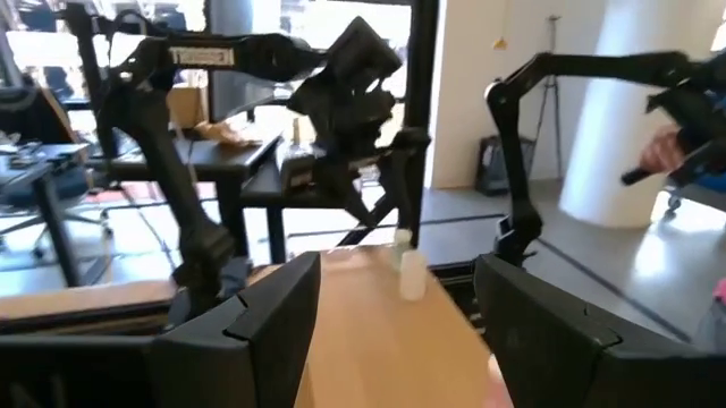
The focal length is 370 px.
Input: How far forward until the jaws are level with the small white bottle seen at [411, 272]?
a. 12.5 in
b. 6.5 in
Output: a.
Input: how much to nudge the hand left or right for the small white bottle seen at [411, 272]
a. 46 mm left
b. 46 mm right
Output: b.
